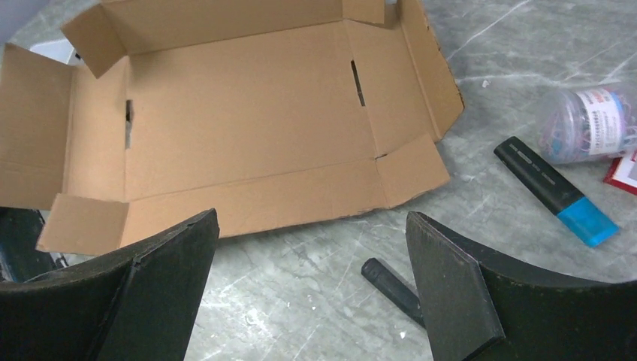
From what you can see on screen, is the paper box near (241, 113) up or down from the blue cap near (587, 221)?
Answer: Up
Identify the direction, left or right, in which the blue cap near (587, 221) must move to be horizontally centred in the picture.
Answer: Left
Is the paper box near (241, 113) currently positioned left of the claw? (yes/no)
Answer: Yes
